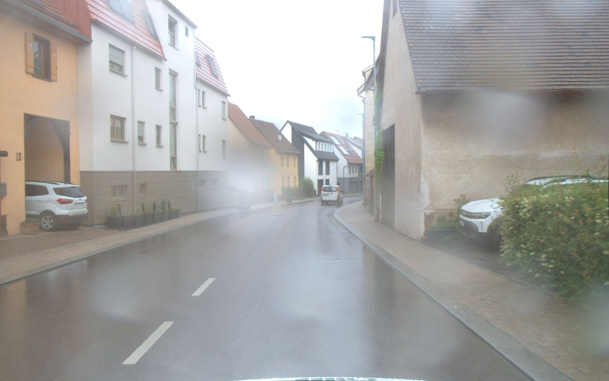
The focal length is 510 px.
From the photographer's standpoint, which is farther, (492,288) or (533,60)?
(533,60)

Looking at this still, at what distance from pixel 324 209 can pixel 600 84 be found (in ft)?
122

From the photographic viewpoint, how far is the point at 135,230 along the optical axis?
20098 mm

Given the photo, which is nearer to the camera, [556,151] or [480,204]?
[480,204]

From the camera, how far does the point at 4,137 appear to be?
1580 cm

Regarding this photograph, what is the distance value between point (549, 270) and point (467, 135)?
7792mm

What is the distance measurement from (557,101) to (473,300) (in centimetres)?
965

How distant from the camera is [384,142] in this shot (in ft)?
72.1

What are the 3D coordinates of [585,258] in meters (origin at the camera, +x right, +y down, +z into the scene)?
(3.31, 0.82, 6.15)

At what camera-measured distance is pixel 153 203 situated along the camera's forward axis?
85.1ft

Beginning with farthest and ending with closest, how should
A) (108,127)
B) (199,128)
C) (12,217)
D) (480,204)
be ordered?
1. (199,128)
2. (108,127)
3. (12,217)
4. (480,204)

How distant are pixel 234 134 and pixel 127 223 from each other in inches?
1151

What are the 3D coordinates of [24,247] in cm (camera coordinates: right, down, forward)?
(-778, 155, 1399)

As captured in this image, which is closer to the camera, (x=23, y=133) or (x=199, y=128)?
(x=23, y=133)

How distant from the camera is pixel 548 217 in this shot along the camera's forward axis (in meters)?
7.00

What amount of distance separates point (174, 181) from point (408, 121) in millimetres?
16417

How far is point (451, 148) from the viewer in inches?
576

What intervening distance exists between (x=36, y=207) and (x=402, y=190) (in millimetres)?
12786

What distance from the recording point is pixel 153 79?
26164 millimetres

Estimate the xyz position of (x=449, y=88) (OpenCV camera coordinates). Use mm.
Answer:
(3841, -2576, 14047)

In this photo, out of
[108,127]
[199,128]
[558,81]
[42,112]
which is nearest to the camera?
[558,81]

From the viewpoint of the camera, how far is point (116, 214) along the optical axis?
21316 mm

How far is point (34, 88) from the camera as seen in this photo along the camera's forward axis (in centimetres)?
1731
